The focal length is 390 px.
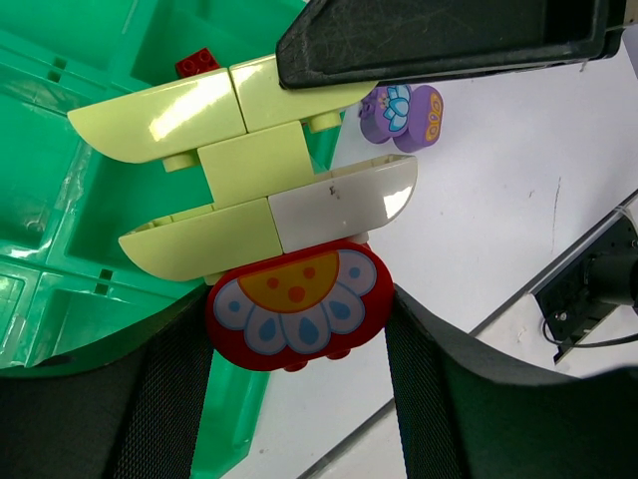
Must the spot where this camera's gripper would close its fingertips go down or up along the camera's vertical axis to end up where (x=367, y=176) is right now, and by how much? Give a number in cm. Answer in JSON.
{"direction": "up", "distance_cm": 3.8}

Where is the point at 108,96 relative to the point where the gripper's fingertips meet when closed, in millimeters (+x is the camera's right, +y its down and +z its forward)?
(-128, -111, 99)

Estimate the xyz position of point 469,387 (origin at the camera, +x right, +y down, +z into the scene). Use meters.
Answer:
(0.026, 0.025, 0.067)

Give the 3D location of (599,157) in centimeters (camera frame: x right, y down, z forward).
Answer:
(38.6, -11.6, 52.8)

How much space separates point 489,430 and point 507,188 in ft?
1.540

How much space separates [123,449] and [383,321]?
84 millimetres

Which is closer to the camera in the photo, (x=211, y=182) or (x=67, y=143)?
(x=211, y=182)

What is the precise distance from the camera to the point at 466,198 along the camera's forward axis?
0.449 meters

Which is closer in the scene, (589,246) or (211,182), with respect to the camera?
(211,182)

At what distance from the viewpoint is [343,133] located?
39.6 cm

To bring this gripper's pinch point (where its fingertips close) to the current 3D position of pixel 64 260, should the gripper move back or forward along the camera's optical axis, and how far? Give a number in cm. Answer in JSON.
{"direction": "forward", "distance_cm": 8.8}

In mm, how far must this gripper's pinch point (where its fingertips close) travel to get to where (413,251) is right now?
296

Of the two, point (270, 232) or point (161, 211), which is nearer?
point (270, 232)

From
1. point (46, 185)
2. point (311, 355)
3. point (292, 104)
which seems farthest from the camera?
point (46, 185)

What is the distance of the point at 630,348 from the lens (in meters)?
0.552

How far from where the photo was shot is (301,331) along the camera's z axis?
0.130 metres

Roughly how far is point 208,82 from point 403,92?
1.029 feet

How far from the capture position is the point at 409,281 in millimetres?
422

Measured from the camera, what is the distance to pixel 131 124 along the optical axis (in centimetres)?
11.3

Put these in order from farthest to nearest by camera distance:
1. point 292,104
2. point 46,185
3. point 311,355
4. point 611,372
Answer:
point 46,185
point 311,355
point 292,104
point 611,372

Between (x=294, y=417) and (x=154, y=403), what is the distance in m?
0.319

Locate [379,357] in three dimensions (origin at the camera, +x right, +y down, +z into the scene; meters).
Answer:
(0.065, 0.121, 0.409)

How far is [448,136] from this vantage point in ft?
1.449

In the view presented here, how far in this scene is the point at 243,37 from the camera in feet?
1.142

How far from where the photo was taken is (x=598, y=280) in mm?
480

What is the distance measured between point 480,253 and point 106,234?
389mm

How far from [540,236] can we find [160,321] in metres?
0.505
